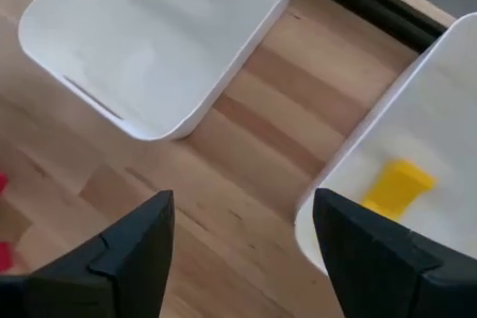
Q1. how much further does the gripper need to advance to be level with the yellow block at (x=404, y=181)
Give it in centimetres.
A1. Around 14.6 centimetres forward.

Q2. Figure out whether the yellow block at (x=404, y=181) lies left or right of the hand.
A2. Hmm, right.

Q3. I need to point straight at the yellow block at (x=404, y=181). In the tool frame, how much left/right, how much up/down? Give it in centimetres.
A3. Go 13.7 centimetres right and 6.5 centimetres down.

